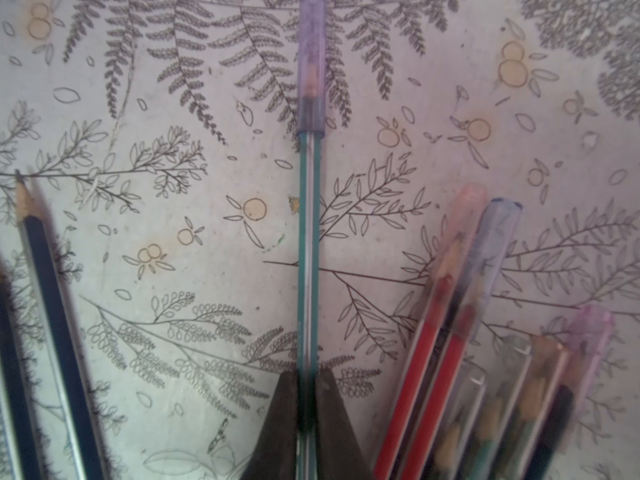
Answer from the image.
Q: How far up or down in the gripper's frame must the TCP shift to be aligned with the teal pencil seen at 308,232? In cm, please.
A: 4.5 cm up
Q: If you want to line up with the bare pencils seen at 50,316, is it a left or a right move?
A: Left
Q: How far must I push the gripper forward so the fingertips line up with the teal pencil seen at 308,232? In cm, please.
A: Around 2.5 cm
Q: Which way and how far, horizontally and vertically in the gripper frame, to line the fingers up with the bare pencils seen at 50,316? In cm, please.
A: 9.2 cm left, 2.1 cm up
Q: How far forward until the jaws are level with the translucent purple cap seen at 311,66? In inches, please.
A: Around 2.1 in
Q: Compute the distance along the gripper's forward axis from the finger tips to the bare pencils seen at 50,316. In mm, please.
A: Around 11 mm
